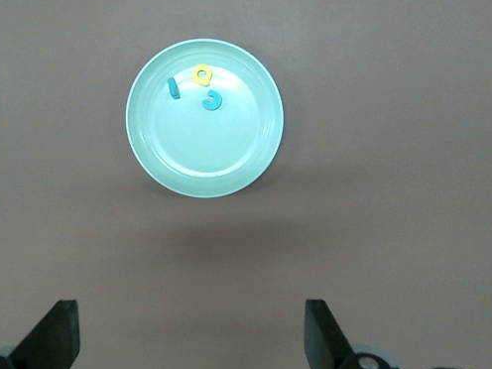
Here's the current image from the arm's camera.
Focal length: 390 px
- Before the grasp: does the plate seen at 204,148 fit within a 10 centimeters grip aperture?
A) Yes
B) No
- B
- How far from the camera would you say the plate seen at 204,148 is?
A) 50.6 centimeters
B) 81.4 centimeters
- A
